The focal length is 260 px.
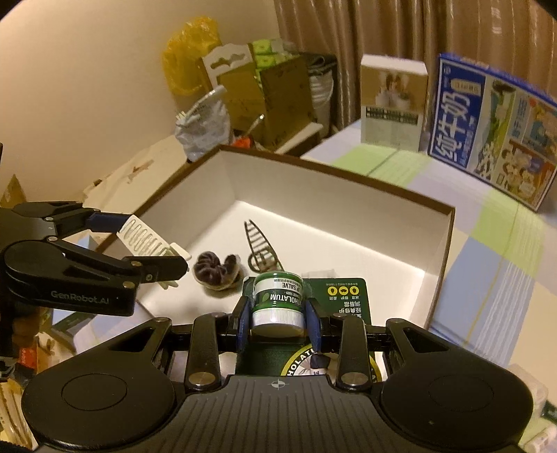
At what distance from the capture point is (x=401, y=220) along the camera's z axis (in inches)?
11.13

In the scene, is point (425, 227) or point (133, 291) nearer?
point (133, 291)

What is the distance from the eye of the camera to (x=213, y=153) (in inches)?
14.99

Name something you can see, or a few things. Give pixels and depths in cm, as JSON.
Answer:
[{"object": "dark fabric scrunchie", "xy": [216, 268], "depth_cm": 32.5}, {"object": "small green salve jar", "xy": [277, 300], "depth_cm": 13.0}]

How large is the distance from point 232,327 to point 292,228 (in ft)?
1.023

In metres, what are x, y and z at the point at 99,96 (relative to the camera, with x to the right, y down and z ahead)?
(-0.985, -0.797, 1.005)

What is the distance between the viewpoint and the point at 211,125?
3.394 ft

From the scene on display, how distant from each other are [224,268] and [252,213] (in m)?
0.142

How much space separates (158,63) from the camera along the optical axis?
113.2cm

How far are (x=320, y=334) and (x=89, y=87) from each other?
1.585m

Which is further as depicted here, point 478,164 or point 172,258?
point 478,164

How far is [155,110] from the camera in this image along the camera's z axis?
1.315 meters

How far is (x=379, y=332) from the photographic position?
0.086 meters

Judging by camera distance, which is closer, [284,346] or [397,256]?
[284,346]

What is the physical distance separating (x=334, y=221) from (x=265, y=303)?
9.81 inches

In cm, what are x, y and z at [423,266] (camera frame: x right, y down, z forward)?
(19.3, 3.3, 30.9)

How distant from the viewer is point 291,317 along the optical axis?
12.5 cm

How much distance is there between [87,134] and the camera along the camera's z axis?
1084mm
